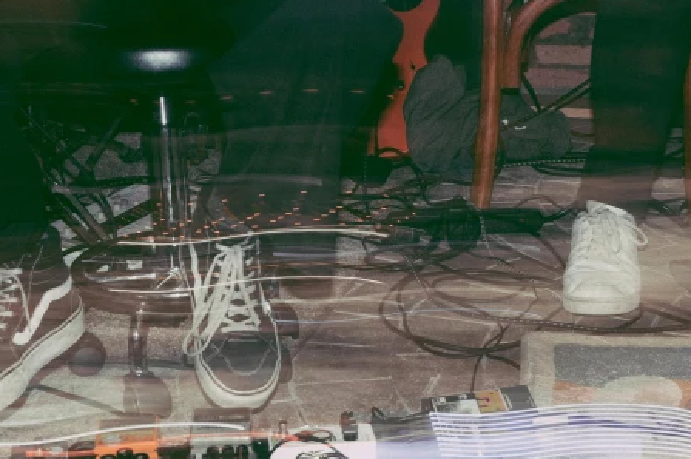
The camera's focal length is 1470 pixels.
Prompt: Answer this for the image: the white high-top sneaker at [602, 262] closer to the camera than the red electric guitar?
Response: yes

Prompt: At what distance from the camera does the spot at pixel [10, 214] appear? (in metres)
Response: 1.91 metres

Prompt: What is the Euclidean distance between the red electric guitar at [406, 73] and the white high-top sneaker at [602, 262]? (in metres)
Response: 0.96 metres

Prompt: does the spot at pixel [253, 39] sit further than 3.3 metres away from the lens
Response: no

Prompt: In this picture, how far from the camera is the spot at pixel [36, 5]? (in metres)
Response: 1.82 metres

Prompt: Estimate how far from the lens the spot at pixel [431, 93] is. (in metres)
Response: 2.83 metres

